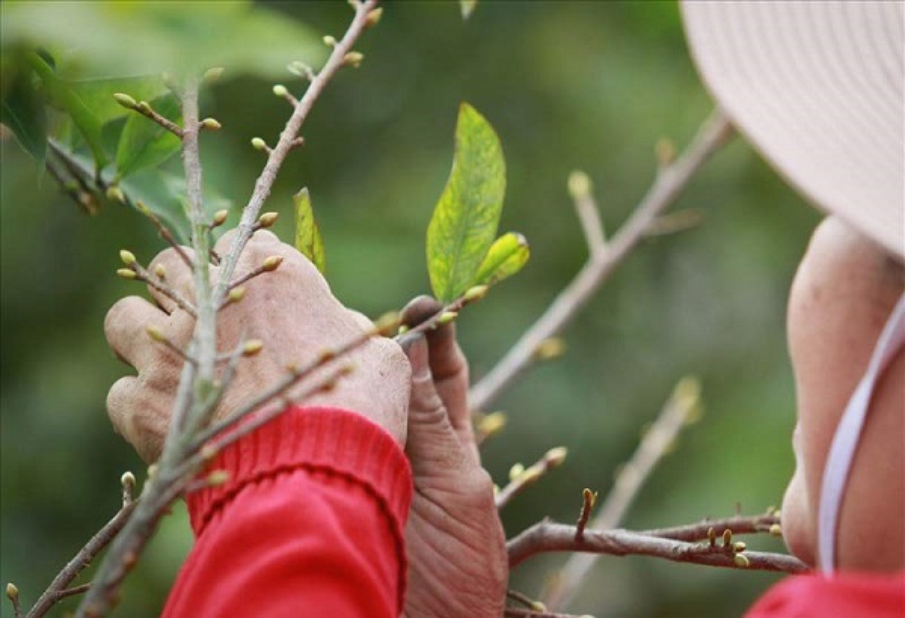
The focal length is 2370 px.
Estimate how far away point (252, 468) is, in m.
0.855
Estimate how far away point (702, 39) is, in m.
0.841
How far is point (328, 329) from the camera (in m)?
0.913
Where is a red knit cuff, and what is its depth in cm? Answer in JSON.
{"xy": [312, 454], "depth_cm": 85.9}
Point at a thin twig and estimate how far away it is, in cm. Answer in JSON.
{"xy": [602, 261], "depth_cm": 125.6}
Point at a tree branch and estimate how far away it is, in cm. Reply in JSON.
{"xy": [640, 547], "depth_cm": 96.6}
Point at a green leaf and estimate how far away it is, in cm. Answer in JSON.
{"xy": [466, 207], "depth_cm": 96.6}
